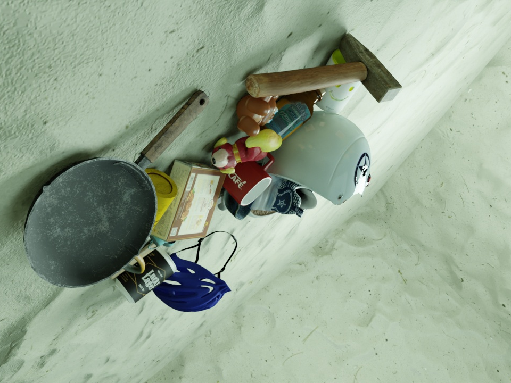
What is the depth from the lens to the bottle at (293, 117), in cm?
97.6
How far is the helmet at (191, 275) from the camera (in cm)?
123.1
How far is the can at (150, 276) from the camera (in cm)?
111.5
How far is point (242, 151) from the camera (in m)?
0.885
